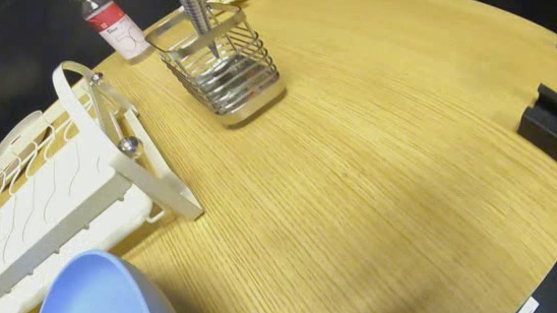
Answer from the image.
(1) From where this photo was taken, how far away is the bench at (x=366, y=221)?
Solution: Around 20.2 cm.
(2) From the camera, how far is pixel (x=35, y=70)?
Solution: Around 58.7 cm.
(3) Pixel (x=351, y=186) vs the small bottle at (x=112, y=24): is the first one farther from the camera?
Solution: No.
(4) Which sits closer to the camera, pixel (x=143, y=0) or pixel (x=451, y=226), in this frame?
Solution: Pixel (x=451, y=226).
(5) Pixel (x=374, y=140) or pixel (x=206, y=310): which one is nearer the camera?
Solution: Pixel (x=206, y=310).
